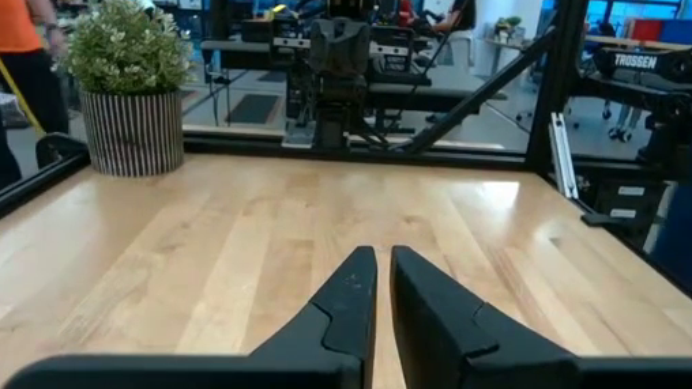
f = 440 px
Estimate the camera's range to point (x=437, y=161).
Looks like 29.9 in.
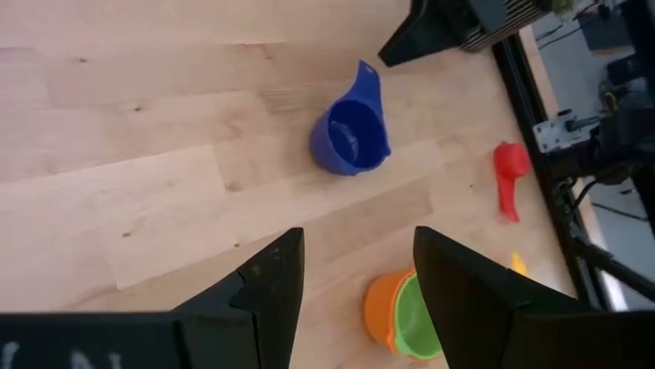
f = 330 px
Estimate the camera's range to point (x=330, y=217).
Looks like 13.7 in.
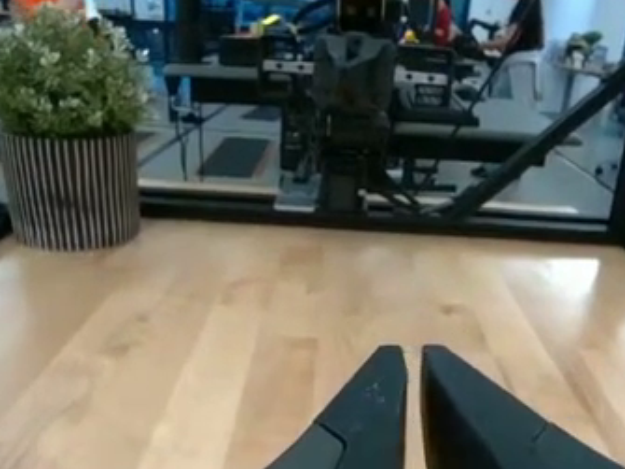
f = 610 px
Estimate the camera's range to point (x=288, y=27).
Looks like 24.3 in.
